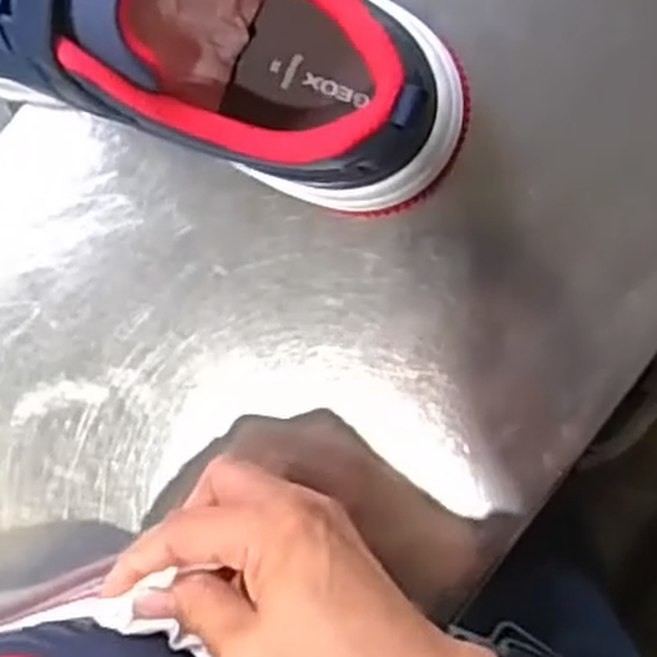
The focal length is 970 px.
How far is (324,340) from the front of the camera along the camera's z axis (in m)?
0.405

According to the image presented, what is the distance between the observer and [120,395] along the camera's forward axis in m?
0.411

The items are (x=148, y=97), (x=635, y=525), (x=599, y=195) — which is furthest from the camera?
(x=635, y=525)

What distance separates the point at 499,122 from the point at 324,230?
0.084m

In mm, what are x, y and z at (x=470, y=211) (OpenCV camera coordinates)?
(58, -48, 393)

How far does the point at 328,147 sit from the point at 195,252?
0.119 meters

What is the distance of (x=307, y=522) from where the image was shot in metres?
0.331

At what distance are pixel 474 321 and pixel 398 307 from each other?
0.105 ft

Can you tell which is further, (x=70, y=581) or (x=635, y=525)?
(x=635, y=525)

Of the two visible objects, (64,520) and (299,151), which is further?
(64,520)

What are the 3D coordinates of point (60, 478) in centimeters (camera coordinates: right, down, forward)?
(-10.7, 5.9, 41.5)

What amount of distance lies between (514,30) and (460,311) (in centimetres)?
11.8

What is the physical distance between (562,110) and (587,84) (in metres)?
0.015

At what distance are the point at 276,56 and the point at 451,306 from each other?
123mm

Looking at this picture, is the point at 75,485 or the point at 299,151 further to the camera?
the point at 75,485

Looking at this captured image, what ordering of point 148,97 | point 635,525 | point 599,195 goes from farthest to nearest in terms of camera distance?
point 635,525 → point 599,195 → point 148,97

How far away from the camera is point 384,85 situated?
28.9cm

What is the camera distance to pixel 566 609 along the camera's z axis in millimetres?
661

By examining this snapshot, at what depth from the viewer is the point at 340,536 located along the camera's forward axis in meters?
0.334

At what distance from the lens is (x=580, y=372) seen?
39.3 centimetres

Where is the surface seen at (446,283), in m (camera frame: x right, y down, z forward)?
(0.049, -0.019, 0.398)

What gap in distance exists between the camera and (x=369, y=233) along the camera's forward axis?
39.8cm

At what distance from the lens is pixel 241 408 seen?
0.408m
